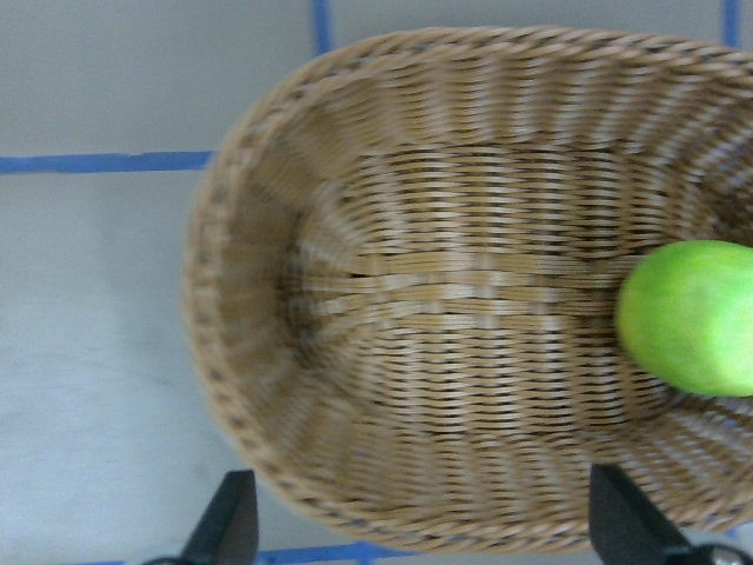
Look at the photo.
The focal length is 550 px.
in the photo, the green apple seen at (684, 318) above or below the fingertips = above
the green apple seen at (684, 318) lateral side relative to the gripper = right
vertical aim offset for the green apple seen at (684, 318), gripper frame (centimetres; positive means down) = -3
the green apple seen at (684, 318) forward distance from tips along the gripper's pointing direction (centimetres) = 10
